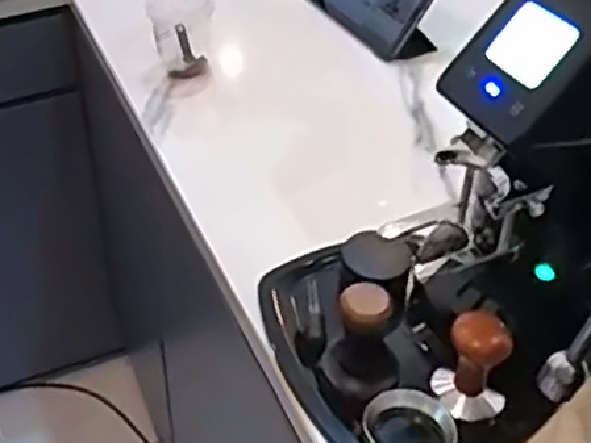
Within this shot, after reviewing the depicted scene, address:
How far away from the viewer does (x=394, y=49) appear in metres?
1.04

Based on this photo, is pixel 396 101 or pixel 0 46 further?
pixel 0 46

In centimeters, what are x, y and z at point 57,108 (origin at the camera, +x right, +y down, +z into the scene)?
(-42.2, -19.9, 135.7)

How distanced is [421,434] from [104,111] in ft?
3.11

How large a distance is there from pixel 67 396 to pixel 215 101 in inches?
40.03

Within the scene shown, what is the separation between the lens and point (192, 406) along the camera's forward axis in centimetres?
175.9

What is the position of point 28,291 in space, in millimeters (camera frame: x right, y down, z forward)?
(-552, 144, 1618)

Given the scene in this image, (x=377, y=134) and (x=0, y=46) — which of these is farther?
(x=0, y=46)

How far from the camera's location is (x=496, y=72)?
0.56 meters

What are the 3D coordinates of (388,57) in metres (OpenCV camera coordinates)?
(0.124, -0.220, 1.051)

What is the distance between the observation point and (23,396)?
170.9 cm

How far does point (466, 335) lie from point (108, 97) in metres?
0.93

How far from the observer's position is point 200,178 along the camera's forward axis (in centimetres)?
90.6

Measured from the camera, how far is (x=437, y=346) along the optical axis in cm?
74.8

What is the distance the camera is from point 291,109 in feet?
3.03

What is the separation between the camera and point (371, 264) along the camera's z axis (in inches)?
29.42

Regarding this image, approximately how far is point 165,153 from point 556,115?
48.7 cm

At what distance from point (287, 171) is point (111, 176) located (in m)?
0.73

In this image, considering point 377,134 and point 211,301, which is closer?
point 377,134

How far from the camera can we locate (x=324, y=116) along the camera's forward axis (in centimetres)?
91.2

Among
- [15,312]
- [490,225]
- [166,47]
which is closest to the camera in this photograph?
[490,225]

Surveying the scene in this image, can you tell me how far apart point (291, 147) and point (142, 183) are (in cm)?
73.1

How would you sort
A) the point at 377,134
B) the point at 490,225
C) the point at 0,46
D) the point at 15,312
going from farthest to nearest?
the point at 15,312 > the point at 0,46 > the point at 377,134 > the point at 490,225
